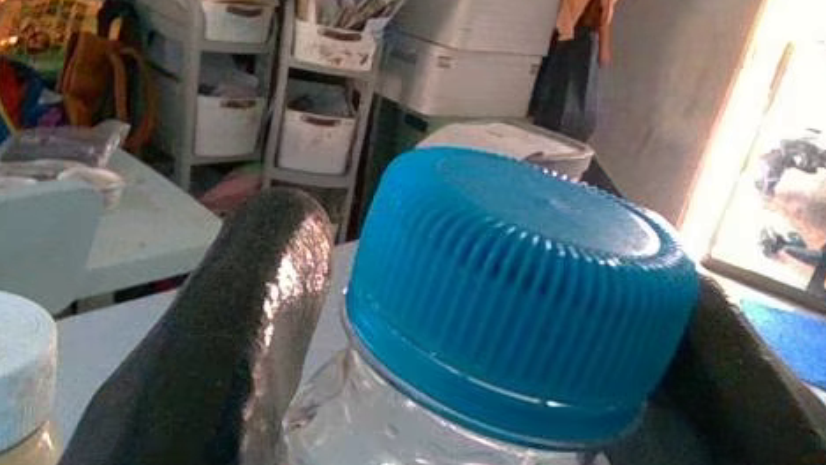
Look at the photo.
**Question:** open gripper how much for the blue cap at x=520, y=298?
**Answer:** 31 mm

